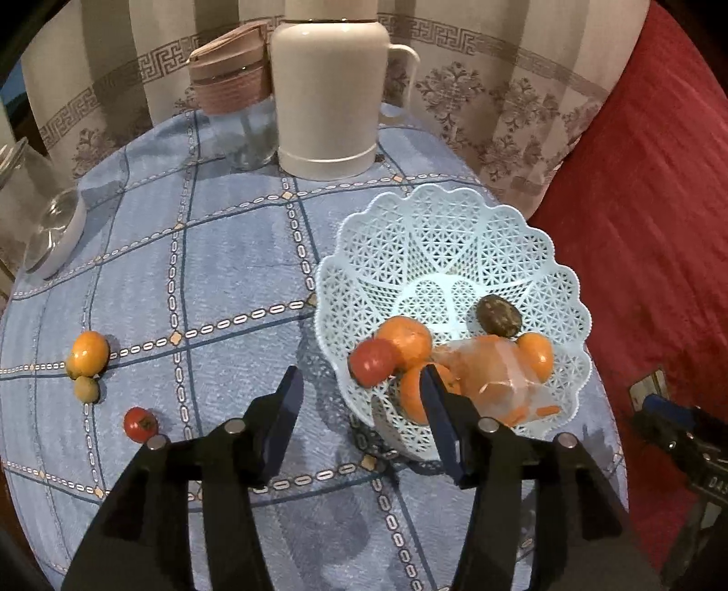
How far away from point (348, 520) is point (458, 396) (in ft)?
0.438

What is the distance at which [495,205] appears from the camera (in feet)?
1.035

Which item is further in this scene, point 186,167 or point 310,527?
point 186,167

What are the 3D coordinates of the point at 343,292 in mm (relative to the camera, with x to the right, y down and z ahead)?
(-13, -5, 190)

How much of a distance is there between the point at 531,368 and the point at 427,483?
0.353ft

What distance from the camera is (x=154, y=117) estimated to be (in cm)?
26.4

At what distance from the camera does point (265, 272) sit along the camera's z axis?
228 millimetres

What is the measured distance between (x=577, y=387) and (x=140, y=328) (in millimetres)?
359

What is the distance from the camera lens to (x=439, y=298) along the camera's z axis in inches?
9.08

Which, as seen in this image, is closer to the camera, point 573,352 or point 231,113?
point 573,352

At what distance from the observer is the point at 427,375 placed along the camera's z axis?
0.109 m

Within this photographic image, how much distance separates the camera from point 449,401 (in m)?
0.091

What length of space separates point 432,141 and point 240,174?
0.902 feet

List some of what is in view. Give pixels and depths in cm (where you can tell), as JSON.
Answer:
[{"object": "light blue lattice basket", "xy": [455, 237], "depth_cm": 24.0}, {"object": "red tomato", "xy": [373, 361], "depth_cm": 15.8}, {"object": "small red fruit", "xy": [139, 424], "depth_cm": 14.2}, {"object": "glass jar", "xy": [41, 218]}, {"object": "pink-lidded jar", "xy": [237, 91], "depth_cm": 19.6}, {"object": "white thermos", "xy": [329, 91], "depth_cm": 20.5}]

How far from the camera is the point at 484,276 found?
0.241 m

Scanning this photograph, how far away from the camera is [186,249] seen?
0.232 m

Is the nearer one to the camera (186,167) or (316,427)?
(316,427)

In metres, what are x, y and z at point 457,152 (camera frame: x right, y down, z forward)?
(0.249, -0.386, 0.629)
